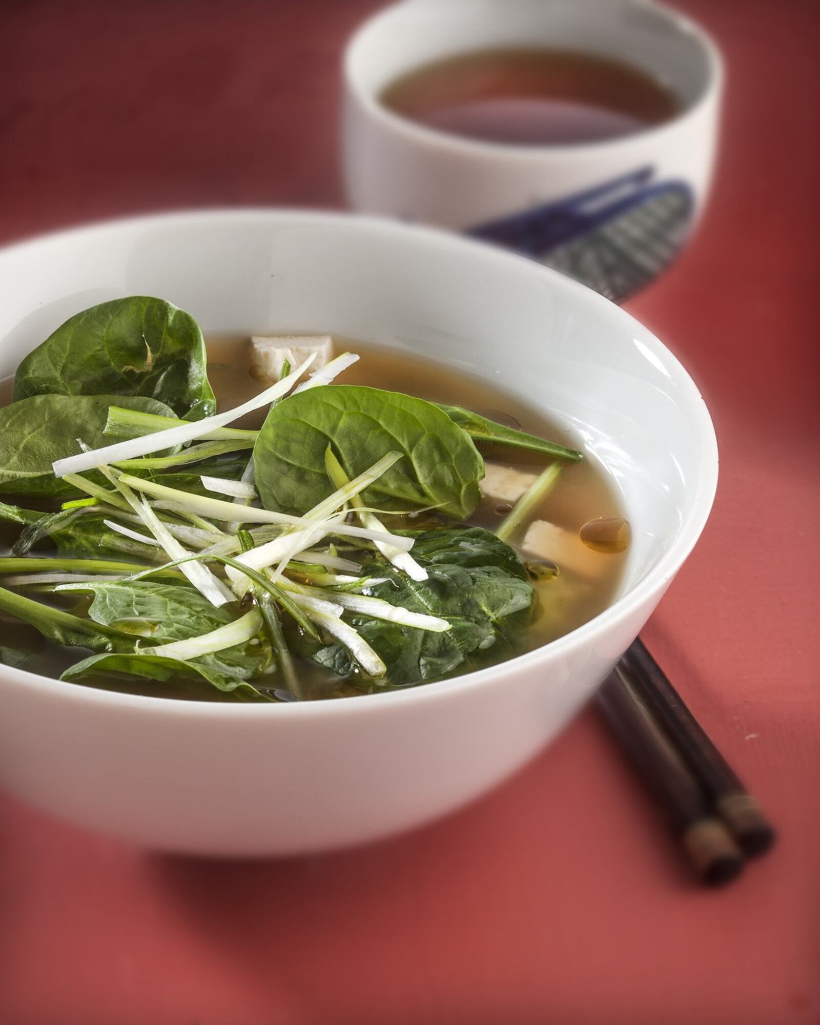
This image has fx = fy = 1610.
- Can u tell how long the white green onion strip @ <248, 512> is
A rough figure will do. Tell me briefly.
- It measures roughly 6 cm.
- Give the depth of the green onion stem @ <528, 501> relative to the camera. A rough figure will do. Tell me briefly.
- Roughly 34 cm from the viewpoint.
